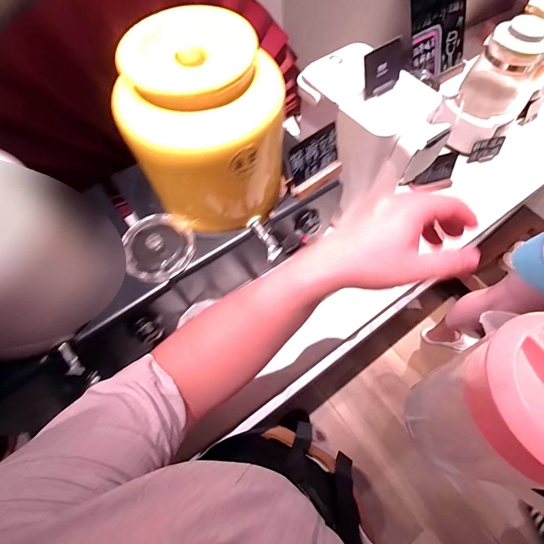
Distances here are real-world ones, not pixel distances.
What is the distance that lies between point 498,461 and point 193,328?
153.4 centimetres

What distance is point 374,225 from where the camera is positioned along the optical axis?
25.6cm

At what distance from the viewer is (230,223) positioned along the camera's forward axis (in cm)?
54.7

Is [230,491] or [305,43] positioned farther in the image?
[305,43]

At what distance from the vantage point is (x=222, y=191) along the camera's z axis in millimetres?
507

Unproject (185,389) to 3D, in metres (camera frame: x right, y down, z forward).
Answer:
(-0.086, 0.116, 0.308)

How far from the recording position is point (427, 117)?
515 millimetres

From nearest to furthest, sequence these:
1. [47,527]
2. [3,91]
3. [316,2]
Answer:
[47,527] < [3,91] < [316,2]

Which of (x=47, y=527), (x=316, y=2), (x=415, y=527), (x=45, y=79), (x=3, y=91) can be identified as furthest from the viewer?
(x=415, y=527)

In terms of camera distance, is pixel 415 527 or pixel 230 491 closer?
pixel 230 491

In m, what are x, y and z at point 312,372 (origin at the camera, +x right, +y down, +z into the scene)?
(0.151, 0.375, 1.171)

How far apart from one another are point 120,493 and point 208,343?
0.419ft

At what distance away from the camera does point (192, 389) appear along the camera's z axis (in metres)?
0.310

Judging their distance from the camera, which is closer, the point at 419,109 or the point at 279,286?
the point at 279,286

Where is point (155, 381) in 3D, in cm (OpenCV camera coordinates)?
(-11.0, 10.3, 29.6)

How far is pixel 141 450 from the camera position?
0.247 m

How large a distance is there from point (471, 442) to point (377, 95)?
1.466 meters

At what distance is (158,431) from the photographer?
268 millimetres

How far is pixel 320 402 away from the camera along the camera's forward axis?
4.719ft

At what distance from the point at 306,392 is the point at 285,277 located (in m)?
1.275

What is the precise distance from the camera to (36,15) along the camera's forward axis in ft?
1.636

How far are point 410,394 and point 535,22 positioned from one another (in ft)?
4.438

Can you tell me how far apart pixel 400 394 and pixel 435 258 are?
4.619 feet
